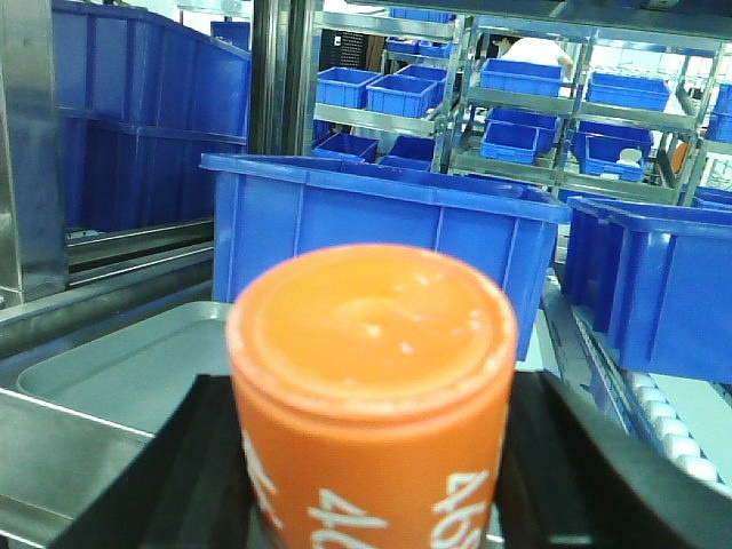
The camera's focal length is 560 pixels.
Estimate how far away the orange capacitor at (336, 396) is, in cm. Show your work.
Real size ≈ 4.1 cm
Edge pixels: (235, 396), (509, 396)
Size in pixels = 509 − 235 = 274 px
Distance from the camera = focal length × real size / size in pixels = 560 × 4.1 / 274 = 8.4 cm
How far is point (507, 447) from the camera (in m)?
0.093
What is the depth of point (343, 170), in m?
0.910
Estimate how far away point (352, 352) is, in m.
0.080
